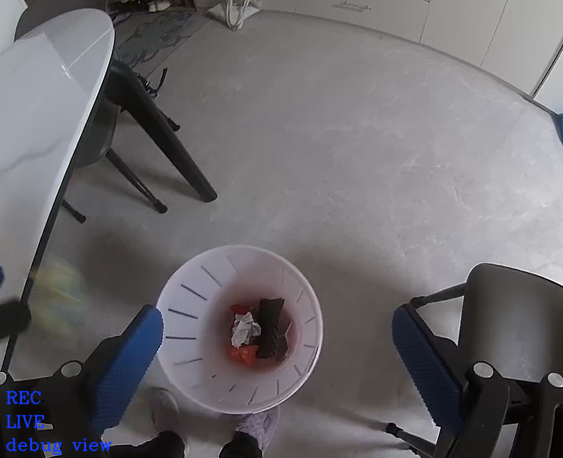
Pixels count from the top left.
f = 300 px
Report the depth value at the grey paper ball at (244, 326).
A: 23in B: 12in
A: 23in

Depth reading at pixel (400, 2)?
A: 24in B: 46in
B: 46in

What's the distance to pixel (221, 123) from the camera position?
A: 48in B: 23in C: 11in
A: 48in

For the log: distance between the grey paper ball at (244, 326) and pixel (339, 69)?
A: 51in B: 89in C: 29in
A: 51in

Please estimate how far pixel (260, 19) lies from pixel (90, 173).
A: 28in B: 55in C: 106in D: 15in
B: 55in

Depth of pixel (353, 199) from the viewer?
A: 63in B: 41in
B: 41in

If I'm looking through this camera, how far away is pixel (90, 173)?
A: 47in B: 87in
A: 47in

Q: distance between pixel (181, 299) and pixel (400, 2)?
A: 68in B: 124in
A: 68in

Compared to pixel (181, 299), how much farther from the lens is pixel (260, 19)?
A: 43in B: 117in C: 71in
A: 43in

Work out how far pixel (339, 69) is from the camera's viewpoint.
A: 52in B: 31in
A: 52in

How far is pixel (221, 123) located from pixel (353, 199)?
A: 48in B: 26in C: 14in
B: 26in

